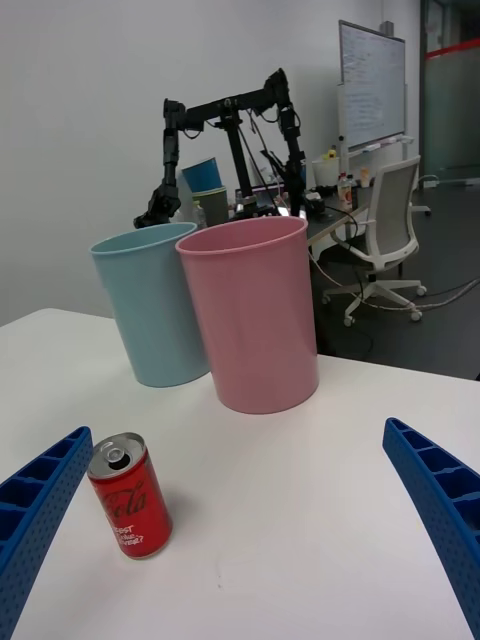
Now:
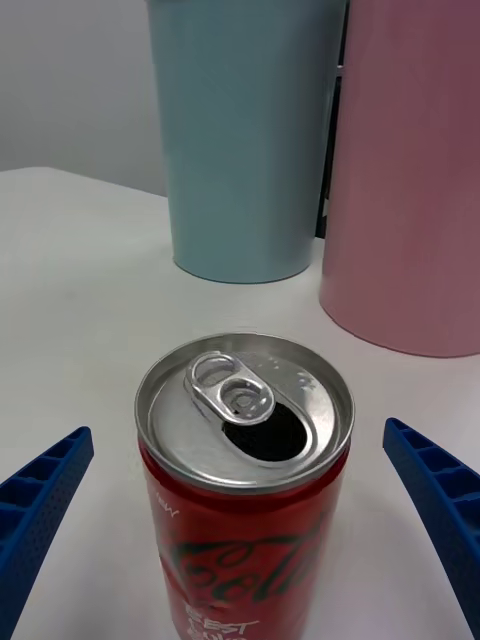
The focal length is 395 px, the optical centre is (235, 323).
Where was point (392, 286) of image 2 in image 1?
[233, 382]
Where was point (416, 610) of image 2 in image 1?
[215, 528]
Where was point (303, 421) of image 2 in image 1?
[129, 457]
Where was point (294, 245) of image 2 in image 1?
[199, 357]
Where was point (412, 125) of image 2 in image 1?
[211, 313]
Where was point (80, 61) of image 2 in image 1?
[64, 211]
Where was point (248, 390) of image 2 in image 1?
[117, 451]
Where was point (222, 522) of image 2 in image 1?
[106, 487]
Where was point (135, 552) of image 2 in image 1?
[106, 529]
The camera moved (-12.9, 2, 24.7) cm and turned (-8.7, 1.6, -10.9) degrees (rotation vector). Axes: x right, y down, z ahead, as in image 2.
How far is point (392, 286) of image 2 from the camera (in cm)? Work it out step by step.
In image 1: (233, 382)
Lens distortion: small
Without the rotation = (233, 382) rotated by (8.7, -1.6, 10.9) degrees = (217, 319)
Disparity in x = 217 - 392 = -175 px
Pixels from centre = 217 - 235 = -18 px
Depth = (focal length * move right - pixels from centre * move ahead) / disparity = (395 * (-12.9) - (-18) * 24.7) / (-175) = (-5095.5 - (-444.6)) / (-175) = -4650.9 / (-175) = 26.6 cm
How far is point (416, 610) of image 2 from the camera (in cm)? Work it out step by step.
In image 1: (215, 528)
Lens distortion: too large to triangulate
Depth ≈ 14.6 cm
